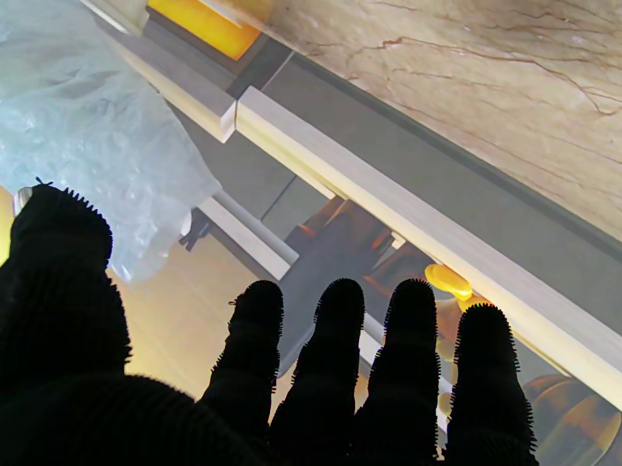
Question: How far off is pixel (511, 26) from whoever took this picture?
Answer: It's about 223 millimeters away.

Question: Which one is closer up, pixel (176, 278) or pixel (472, 133)?
Answer: Looks like pixel (472, 133).

Question: Please tell me whether pixel (615, 116) or pixel (213, 226) is farther from the camera.
Answer: Pixel (213, 226) is further away.

